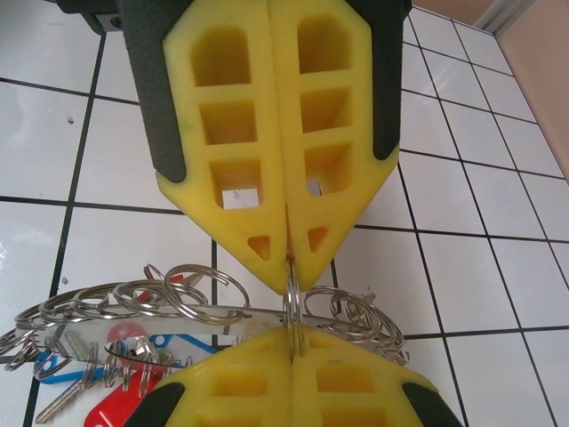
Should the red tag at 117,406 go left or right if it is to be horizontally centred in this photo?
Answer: Right.
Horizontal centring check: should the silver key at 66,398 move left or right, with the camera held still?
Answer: Right.
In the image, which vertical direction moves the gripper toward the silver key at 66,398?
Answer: Down.
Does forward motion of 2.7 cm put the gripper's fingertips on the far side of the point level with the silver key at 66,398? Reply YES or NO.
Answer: NO.
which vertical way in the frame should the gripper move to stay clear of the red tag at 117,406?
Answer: Up.
